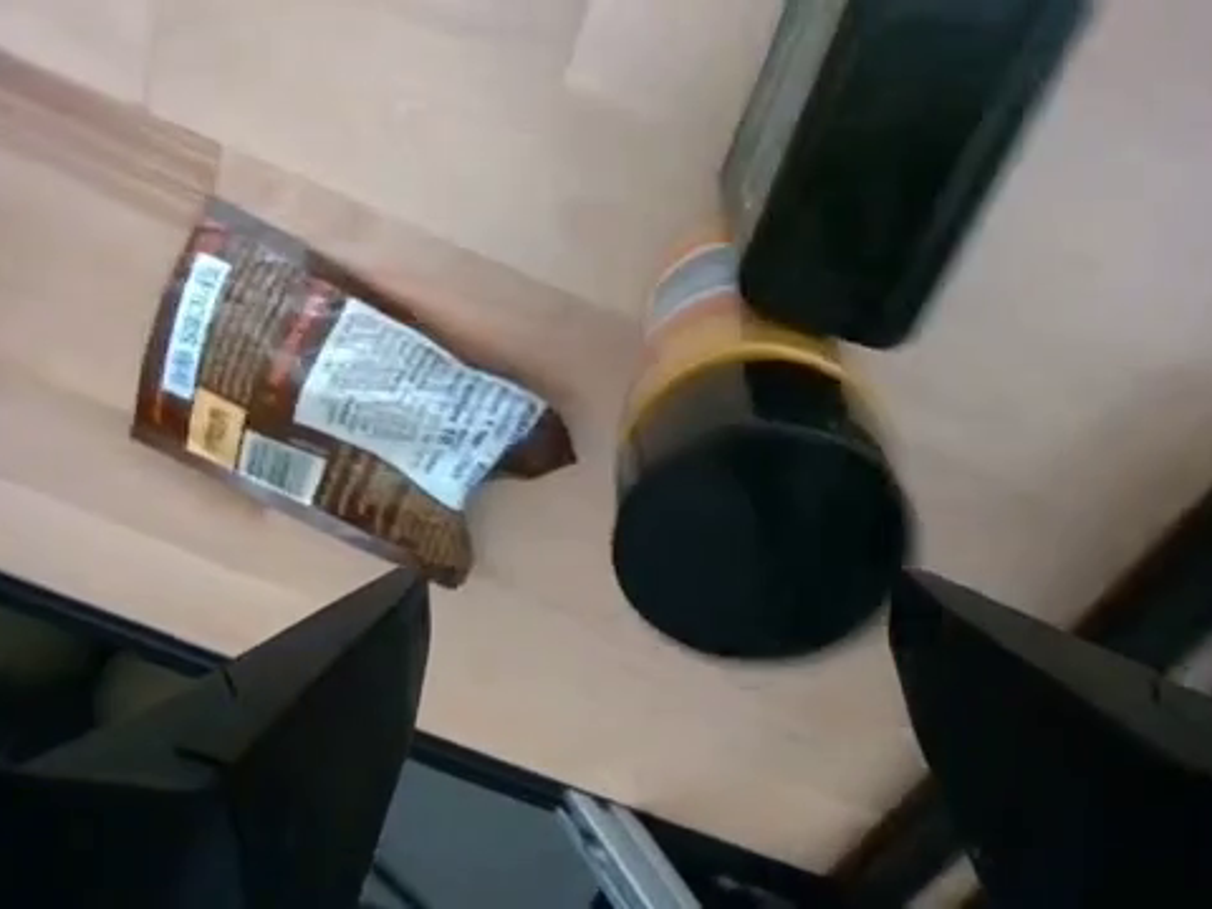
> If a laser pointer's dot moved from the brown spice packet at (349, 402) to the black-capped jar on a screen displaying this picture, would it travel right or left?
Right.
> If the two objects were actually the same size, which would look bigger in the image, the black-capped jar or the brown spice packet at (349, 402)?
The black-capped jar.
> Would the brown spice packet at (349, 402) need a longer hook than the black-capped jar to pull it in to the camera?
Yes.
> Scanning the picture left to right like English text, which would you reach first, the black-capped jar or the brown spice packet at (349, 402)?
The brown spice packet.
